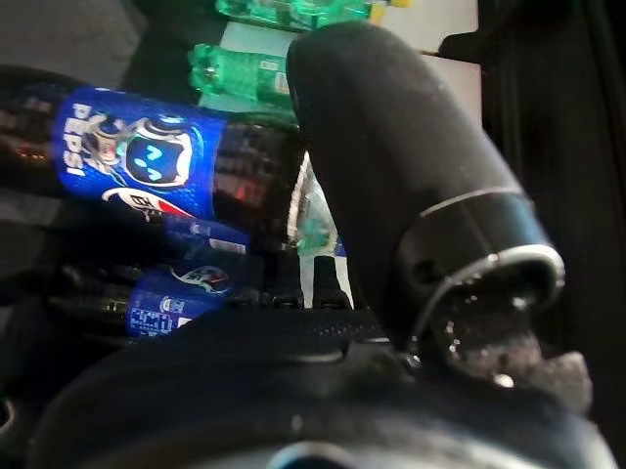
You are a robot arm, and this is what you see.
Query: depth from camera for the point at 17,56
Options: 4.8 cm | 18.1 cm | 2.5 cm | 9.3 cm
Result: 18.1 cm
